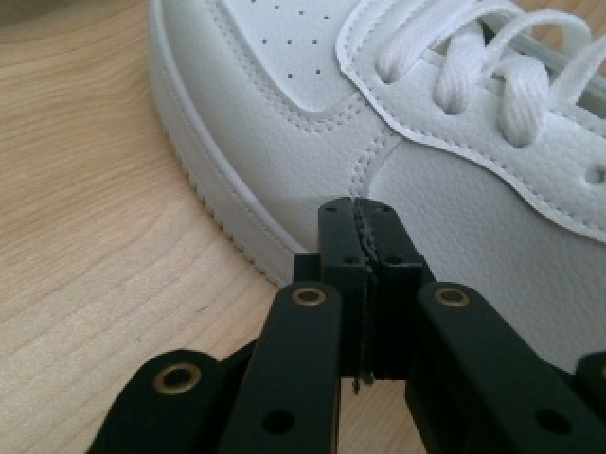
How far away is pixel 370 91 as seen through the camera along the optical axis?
9.8 cm

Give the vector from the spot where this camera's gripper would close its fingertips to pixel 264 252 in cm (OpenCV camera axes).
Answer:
(-2.5, 0.6, 1.8)

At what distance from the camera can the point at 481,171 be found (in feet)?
0.293

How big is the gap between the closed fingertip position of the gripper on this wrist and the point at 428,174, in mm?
27

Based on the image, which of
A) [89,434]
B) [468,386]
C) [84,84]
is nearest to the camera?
[468,386]

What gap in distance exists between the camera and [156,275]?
0.132 meters

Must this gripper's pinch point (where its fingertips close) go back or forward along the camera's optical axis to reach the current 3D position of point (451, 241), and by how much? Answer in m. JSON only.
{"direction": "back", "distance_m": 0.020}

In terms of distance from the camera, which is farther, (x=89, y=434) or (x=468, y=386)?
(x=89, y=434)

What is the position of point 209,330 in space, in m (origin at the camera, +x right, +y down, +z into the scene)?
(-0.029, 0.033, 0.130)

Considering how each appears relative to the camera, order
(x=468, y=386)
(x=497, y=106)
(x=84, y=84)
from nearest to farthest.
(x=468, y=386) → (x=497, y=106) → (x=84, y=84)

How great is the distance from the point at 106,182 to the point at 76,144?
18mm

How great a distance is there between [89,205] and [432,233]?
108 millimetres

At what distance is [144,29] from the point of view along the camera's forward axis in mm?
166

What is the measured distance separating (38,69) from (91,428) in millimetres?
123

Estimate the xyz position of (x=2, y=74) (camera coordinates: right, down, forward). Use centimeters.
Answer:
(-10.4, -5.3, 14.4)

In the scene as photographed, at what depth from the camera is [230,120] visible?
114 millimetres

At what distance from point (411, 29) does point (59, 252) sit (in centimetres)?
11.9

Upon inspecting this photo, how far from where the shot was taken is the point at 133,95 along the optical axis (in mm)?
154

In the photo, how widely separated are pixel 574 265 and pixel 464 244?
22 millimetres

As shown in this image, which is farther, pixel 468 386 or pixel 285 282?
pixel 285 282

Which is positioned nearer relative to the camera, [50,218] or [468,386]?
[468,386]

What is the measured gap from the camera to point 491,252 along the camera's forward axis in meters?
0.091

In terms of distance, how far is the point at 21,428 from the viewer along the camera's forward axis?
0.359ft

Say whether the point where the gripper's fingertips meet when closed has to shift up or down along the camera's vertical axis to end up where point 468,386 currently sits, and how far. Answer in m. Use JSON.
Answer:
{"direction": "down", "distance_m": 0.018}

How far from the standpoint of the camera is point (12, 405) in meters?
0.111

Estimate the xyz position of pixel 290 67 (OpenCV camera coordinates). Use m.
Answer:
(-0.003, -0.042, 0.107)

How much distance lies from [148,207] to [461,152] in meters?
0.101
